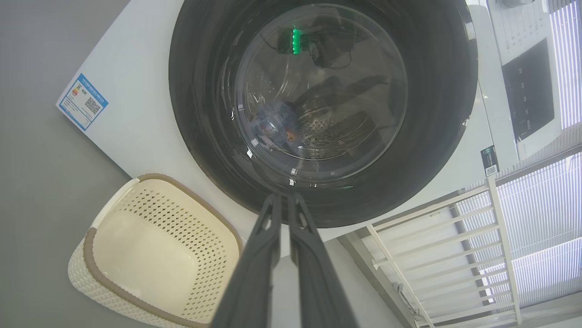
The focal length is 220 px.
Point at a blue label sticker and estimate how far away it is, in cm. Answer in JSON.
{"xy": [83, 104], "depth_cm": 41.5}
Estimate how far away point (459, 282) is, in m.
1.62
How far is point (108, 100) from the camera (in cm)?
40.7
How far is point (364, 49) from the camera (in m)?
0.34
